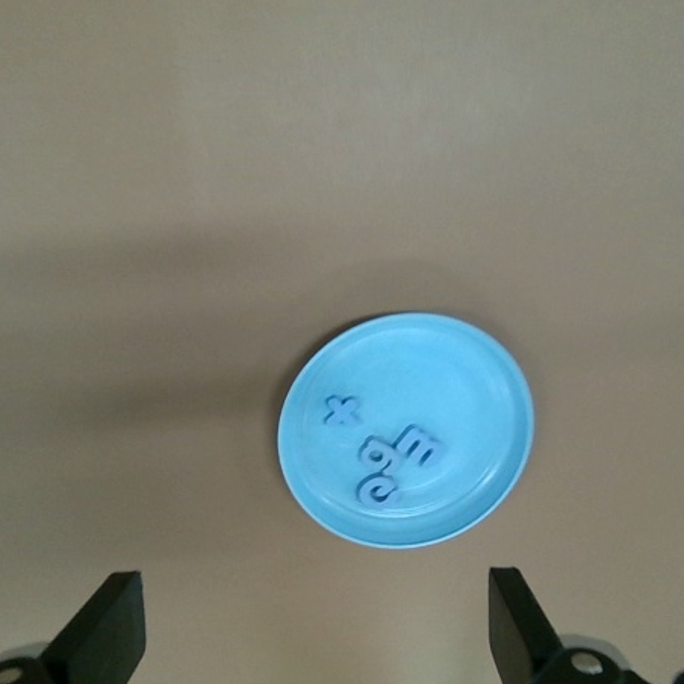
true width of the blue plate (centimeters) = 19.6
